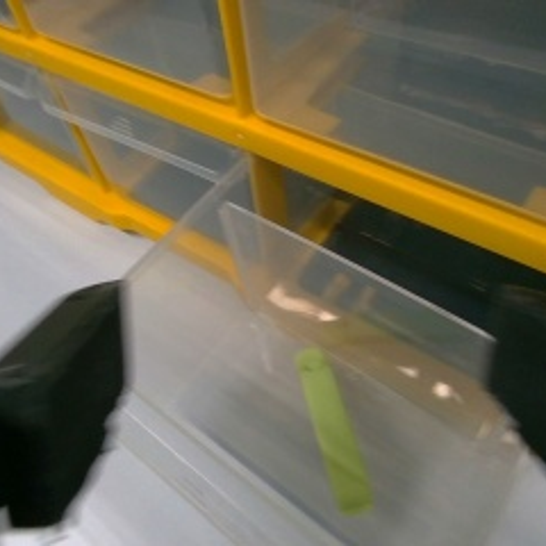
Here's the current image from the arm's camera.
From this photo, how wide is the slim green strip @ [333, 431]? About 1.5 cm.
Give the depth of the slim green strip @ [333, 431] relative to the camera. About 19.0 cm.
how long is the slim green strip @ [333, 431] About 6.5 cm.
